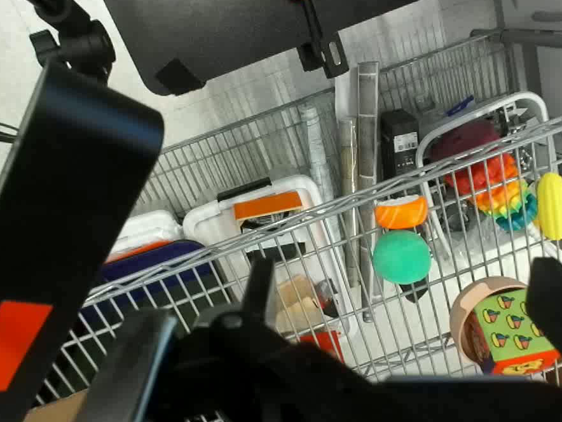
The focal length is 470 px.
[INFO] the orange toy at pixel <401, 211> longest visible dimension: 6 cm
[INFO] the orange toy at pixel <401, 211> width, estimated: 4 cm
